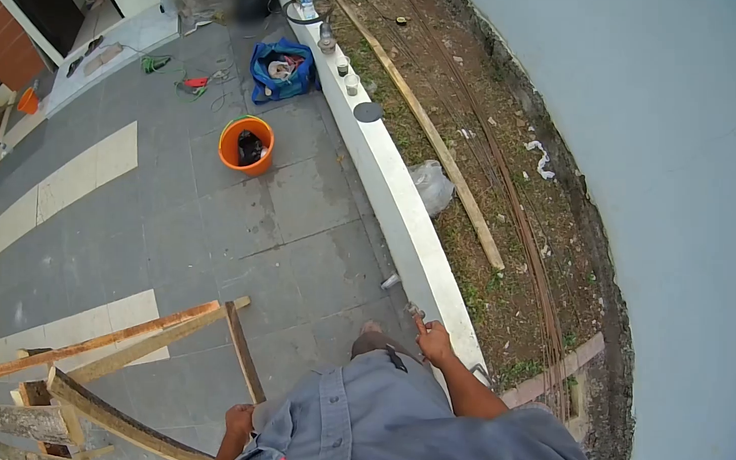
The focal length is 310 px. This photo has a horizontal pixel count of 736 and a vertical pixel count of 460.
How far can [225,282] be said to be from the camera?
4.621 feet

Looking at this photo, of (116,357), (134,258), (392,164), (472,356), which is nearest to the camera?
(116,357)

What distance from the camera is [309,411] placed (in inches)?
12.90

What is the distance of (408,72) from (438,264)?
1.204 m

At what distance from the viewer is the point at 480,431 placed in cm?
25.4

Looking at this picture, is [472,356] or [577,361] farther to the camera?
[577,361]

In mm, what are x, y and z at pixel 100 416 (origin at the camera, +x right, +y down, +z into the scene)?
(-470, 351, 332)

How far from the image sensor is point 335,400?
0.340 m

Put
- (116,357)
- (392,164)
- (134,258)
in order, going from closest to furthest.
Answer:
(116,357) → (392,164) → (134,258)

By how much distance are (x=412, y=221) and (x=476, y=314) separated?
20.90 inches

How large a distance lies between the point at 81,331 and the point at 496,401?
5.920 feet

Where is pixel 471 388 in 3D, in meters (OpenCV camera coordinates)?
(0.194, 0.280, 0.487)

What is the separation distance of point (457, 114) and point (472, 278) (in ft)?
2.964

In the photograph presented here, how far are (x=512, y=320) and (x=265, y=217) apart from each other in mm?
1299

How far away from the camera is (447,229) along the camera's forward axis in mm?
1426

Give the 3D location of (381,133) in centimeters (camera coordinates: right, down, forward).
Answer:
(5.7, -38.2, 120.7)

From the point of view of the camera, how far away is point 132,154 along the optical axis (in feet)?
4.969

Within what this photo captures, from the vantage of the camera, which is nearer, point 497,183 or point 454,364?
point 454,364

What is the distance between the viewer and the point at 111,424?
347 mm

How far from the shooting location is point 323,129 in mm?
1635

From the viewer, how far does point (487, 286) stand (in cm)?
132.5

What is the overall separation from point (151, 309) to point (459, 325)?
1507 millimetres

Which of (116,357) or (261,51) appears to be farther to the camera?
(261,51)
